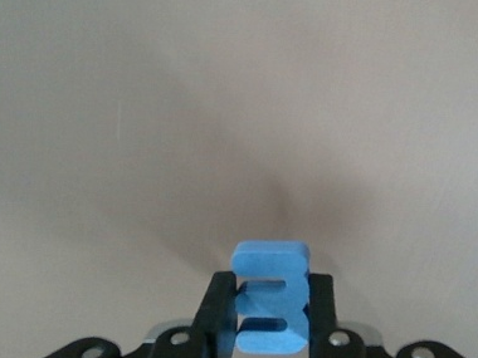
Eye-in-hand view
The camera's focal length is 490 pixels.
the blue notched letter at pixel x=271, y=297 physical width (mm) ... 23
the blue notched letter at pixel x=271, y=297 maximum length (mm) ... 36
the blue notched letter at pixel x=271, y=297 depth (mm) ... 149
